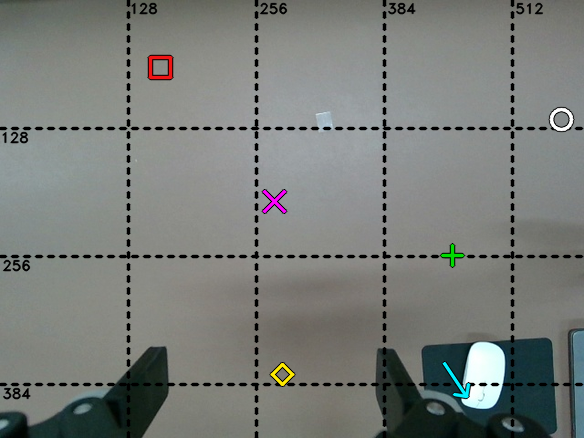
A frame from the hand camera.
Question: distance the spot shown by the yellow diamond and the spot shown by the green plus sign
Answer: 346 mm

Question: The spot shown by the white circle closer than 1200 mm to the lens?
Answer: Yes

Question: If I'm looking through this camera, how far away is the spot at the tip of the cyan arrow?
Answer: 562 mm

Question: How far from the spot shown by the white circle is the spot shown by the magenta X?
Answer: 460 mm

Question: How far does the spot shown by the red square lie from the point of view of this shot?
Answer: 578 mm

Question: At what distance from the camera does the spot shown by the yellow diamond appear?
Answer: 604 mm

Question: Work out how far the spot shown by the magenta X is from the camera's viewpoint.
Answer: 581 mm

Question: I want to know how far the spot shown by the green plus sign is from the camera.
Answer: 565 mm

